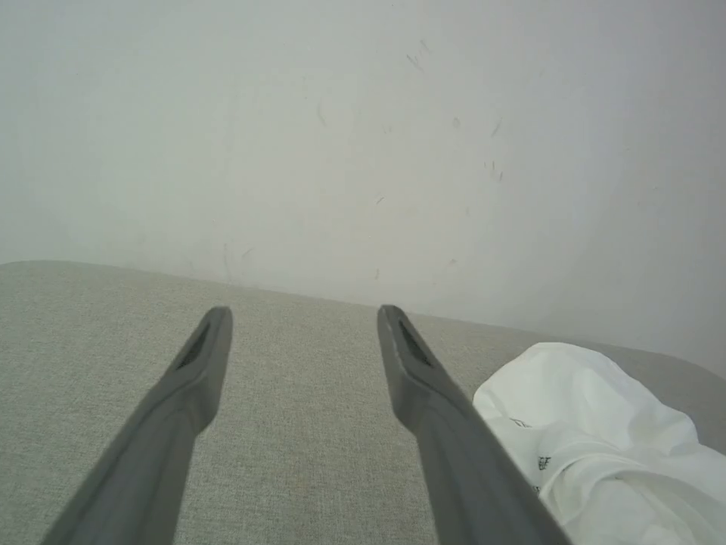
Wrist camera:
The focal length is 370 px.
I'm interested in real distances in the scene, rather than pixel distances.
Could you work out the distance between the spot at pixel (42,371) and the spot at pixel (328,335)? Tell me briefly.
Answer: That's roughly 25.7cm.
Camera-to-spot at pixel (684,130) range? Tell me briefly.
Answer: The spot at pixel (684,130) sits about 61.9cm away.
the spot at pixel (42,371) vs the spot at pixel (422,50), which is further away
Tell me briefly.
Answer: It's the spot at pixel (422,50).
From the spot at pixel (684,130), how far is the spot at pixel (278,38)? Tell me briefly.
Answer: About 64.0cm.
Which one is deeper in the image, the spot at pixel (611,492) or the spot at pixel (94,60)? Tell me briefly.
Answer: the spot at pixel (94,60)
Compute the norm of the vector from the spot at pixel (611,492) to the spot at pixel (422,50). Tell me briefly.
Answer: I'd say 52.5cm.
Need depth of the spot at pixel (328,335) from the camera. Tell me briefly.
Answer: 40.5cm from the camera.
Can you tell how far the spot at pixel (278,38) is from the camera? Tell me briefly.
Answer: 48.5cm.
